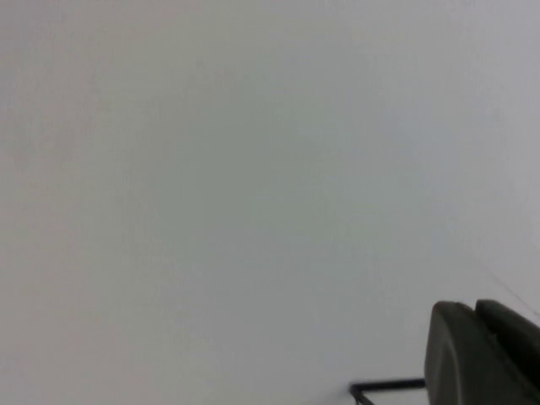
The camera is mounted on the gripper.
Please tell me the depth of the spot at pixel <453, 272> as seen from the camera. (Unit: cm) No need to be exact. about 57 cm
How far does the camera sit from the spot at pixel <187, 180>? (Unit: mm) about 499 mm
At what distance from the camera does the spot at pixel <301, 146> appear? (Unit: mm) about 512 mm
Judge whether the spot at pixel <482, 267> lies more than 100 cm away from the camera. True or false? false
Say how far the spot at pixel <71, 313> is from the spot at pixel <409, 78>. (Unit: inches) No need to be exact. about 16 in
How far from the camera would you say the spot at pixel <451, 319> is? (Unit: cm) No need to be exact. about 10 cm
